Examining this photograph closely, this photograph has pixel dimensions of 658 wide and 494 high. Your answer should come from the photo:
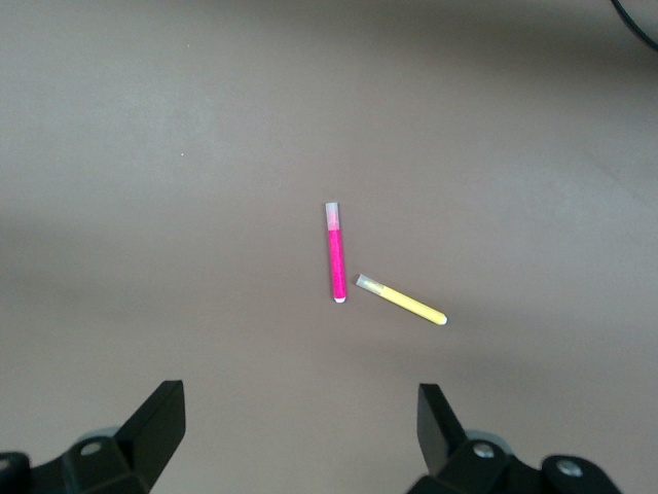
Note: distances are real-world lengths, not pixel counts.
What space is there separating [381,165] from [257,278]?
223 millimetres

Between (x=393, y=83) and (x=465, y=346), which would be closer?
(x=393, y=83)

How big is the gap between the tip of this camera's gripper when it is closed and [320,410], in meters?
0.425

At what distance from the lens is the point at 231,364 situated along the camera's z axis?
1.793 feet

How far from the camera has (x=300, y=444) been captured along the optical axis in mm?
560

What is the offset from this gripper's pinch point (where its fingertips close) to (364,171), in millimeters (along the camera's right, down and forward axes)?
(54, -161, 357)

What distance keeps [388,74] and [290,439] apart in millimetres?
512

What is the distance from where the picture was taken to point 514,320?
1.785 feet

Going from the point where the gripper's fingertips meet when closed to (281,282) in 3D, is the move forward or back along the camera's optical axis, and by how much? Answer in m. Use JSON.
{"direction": "forward", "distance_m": 0.373}

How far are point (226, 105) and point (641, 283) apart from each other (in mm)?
605

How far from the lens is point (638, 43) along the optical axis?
50.5cm

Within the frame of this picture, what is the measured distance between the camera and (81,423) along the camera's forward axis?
552mm

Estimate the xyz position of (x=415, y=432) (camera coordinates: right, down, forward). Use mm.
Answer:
(119, 260, 560)

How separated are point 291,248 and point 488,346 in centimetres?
30.3

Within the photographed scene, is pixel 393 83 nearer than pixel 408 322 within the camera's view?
Yes

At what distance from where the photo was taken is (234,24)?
498 mm

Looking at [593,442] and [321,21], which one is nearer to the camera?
[321,21]

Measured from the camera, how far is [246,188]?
1.709 ft

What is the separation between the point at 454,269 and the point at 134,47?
1.653 feet

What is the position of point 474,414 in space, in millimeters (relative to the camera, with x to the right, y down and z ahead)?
(201, 233, 558)

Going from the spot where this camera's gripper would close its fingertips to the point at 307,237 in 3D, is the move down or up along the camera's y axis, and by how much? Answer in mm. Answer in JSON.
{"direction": "up", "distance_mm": 75}

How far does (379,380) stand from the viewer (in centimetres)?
55.1

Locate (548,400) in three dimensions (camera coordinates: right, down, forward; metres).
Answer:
(0.306, 0.215, 0.557)

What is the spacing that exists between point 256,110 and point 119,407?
447mm

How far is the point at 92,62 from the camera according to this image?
501 mm
